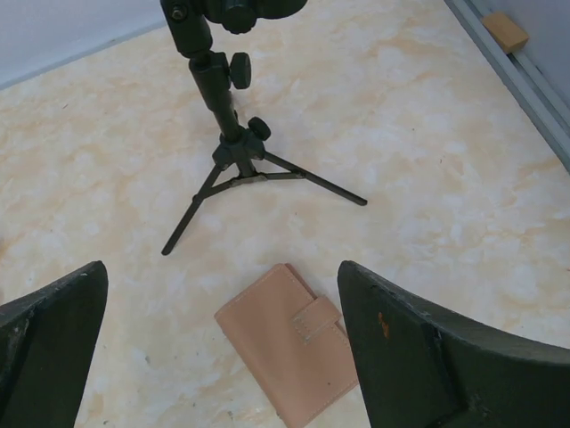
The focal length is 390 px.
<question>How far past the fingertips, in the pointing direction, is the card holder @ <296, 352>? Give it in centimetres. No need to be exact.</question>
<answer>3 cm</answer>
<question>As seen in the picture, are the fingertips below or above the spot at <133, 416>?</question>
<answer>above</answer>
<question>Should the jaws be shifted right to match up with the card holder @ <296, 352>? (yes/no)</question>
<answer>yes</answer>
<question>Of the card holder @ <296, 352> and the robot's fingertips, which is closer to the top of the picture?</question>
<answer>the robot's fingertips</answer>
